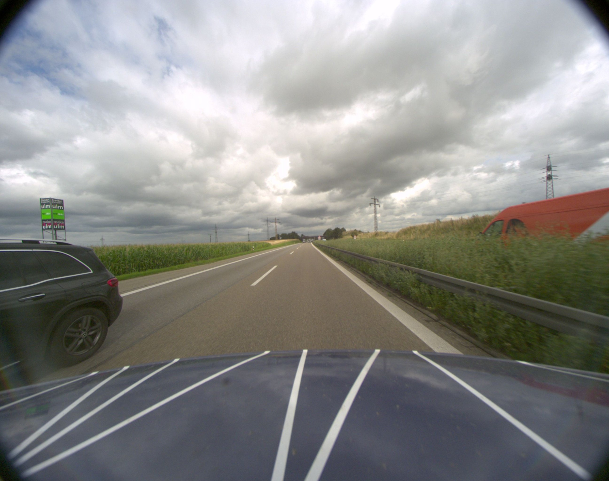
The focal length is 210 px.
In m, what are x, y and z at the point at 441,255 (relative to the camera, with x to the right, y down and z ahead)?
(3.36, 0.32, 5.28)

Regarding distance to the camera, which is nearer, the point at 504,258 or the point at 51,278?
the point at 51,278

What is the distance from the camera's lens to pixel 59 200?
7757 cm

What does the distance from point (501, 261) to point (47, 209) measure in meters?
120

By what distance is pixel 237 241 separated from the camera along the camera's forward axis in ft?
163

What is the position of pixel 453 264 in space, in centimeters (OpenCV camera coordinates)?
(302, 44, 438)

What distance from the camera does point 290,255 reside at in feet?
76.8

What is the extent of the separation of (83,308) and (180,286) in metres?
5.95

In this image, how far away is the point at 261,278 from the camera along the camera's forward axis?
32.3ft

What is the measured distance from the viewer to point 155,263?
1769cm

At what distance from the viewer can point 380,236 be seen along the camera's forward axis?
7396 centimetres

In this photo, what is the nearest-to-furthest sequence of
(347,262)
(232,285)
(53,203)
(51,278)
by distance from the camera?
(51,278), (232,285), (347,262), (53,203)

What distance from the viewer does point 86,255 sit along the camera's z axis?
3.30 metres

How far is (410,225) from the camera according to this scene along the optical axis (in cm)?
5882

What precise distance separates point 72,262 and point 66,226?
115 meters

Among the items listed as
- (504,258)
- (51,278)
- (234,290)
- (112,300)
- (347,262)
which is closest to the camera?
(51,278)

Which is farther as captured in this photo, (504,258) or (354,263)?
(354,263)

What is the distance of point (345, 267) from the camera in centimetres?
1249

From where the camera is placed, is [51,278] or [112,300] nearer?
[51,278]

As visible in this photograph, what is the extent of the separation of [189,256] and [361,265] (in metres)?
19.6

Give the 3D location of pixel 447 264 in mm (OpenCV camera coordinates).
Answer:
(3048, 463, 4600)

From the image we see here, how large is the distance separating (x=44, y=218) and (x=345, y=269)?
114997 mm

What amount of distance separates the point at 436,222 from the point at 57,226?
121350 mm
